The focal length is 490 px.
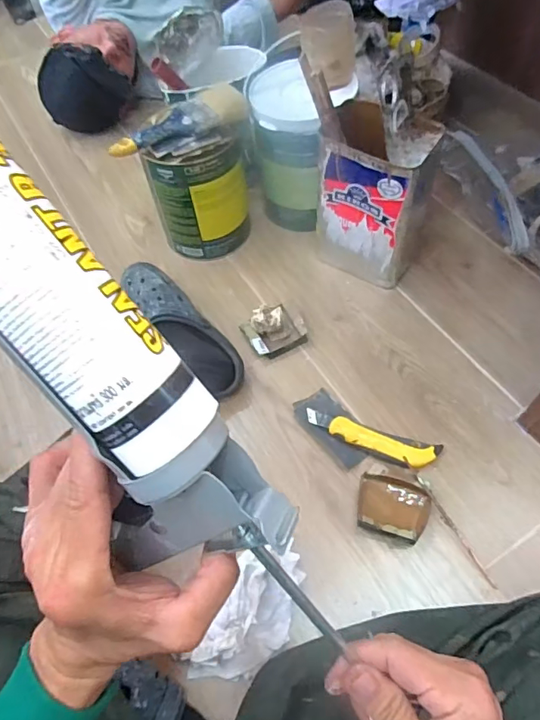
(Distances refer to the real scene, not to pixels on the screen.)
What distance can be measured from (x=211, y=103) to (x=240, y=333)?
1.175 ft

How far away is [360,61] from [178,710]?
1.07 meters

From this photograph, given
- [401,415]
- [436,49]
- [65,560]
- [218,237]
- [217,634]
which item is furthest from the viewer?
[436,49]

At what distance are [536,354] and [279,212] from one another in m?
0.49

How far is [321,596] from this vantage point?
23.06 inches

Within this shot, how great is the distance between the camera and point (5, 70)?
1.27 meters

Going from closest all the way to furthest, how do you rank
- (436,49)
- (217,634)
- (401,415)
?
(217,634)
(401,415)
(436,49)

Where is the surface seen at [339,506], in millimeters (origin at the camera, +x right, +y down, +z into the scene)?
(90, 191, 637)

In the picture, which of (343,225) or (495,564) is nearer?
(495,564)

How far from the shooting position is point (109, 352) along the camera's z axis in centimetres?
18.7

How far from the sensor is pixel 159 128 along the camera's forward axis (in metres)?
0.74

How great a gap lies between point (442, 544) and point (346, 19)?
74.8 cm

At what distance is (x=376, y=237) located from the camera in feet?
2.45

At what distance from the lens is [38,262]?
17.7 cm

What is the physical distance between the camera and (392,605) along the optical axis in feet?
1.89

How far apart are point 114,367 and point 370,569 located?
1.686 ft

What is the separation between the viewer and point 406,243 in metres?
0.76

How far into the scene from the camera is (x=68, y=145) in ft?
3.55

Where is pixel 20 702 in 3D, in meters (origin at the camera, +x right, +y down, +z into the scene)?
(-0.136, 0.187, 0.267)

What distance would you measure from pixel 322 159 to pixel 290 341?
0.27 meters

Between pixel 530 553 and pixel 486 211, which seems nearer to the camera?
pixel 530 553

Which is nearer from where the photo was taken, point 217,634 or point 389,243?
point 217,634

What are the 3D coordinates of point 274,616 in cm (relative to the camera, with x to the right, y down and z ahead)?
(0.6, 29.9, 56.8)
